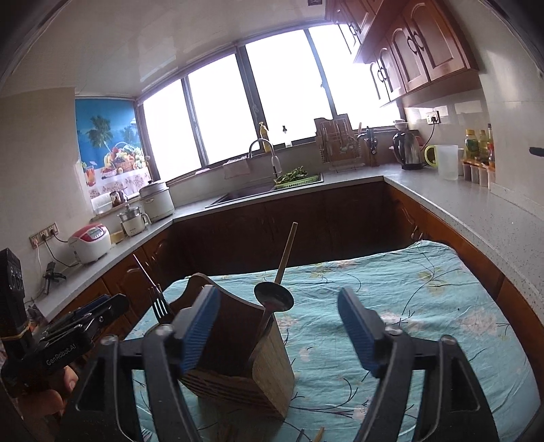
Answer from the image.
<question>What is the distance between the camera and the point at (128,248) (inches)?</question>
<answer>37.0 inches</answer>
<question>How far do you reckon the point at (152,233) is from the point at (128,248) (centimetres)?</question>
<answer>21.1 centimetres</answer>
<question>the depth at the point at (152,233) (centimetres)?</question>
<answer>112.4 centimetres</answer>
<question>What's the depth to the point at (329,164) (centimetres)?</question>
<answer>142.9 centimetres</answer>
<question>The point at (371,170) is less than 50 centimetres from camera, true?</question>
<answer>no</answer>
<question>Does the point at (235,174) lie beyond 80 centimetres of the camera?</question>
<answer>yes</answer>
